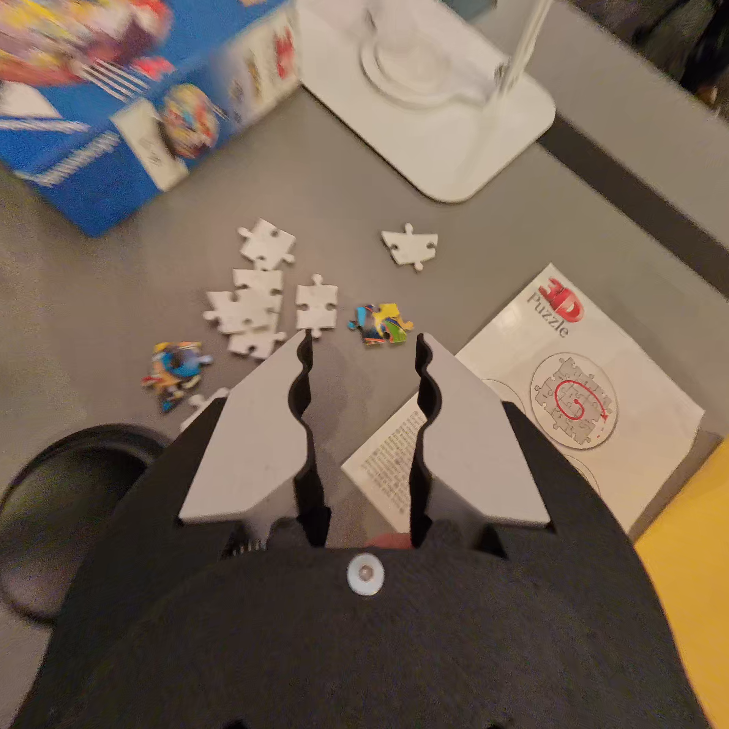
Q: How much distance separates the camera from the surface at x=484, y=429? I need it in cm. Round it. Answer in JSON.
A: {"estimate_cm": 8}
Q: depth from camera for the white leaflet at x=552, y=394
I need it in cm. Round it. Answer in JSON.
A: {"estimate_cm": 20}
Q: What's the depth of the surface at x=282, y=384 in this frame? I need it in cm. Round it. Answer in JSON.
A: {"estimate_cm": 10}
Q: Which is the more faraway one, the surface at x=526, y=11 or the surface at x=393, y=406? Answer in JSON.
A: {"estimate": "surface at x=526, y=11"}
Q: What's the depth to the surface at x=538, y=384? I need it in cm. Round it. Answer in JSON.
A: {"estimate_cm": 20}
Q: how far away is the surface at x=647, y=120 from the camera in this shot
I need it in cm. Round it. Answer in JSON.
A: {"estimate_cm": 29}
